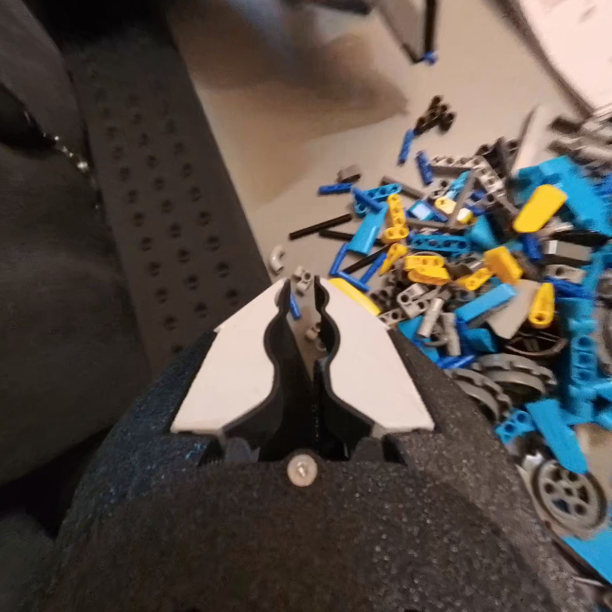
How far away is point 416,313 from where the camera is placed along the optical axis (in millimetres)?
147

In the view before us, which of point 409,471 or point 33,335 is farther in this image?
point 33,335

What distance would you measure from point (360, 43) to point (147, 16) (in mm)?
191

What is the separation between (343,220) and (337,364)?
0.131m

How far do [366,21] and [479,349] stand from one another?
262mm

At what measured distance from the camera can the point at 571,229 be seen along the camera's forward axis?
0.146 meters

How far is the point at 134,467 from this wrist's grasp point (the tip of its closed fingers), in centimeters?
11.5

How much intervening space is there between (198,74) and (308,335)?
252mm

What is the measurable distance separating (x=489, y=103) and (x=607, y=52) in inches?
2.78

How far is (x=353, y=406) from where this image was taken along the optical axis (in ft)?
0.222

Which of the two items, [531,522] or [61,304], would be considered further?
[61,304]

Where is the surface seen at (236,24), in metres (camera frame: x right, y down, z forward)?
(-0.061, -0.249, 0.227)

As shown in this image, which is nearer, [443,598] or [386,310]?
[443,598]

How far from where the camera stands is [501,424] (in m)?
0.131

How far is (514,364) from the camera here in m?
0.123

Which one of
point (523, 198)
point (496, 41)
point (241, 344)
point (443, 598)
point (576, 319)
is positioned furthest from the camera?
point (496, 41)

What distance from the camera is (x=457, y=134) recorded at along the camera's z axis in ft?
0.589

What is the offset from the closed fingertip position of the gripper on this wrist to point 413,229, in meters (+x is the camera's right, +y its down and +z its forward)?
(0.074, -0.037, 0.021)

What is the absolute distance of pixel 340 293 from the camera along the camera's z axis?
0.384 feet

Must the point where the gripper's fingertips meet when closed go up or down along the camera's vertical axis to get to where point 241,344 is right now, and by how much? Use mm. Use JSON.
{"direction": "down", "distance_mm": 28}

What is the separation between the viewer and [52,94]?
19.4 cm

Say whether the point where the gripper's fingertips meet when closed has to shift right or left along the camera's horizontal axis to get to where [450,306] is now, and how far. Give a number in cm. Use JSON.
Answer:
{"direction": "right", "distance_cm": 8.5}

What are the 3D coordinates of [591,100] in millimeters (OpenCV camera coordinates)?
(179, -128, 161)

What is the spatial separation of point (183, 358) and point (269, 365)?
0.028 meters

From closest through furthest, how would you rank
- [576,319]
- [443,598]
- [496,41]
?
1. [443,598]
2. [576,319]
3. [496,41]

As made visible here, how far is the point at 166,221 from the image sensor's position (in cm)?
19.0

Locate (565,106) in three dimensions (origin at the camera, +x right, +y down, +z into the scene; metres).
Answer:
(0.171, -0.131, 0.169)
